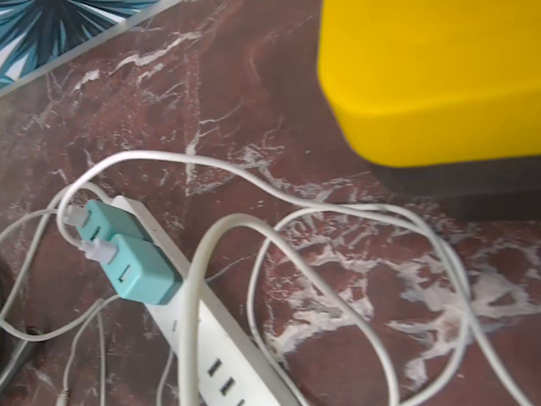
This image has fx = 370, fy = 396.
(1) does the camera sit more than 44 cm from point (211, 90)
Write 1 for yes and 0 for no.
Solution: 0
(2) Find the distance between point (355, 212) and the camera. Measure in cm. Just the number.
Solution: 23.8
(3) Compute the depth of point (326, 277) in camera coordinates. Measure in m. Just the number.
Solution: 0.242
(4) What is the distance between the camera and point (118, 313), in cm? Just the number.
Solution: 31.6
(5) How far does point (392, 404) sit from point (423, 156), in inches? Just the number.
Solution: 6.1
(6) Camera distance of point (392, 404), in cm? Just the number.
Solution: 20.3
